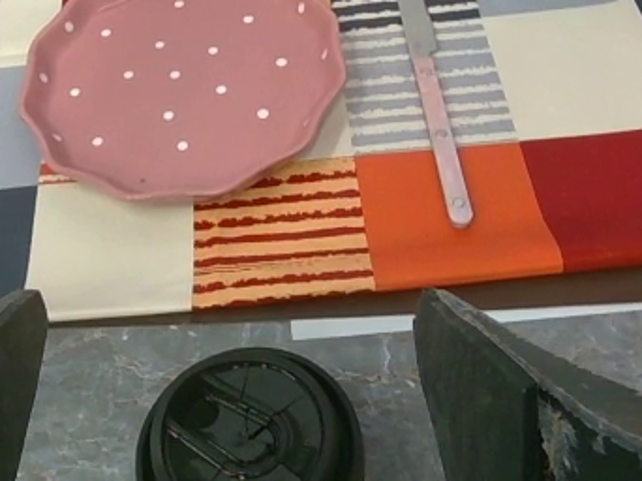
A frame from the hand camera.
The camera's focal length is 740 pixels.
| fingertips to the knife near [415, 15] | 36.4 centimeters |
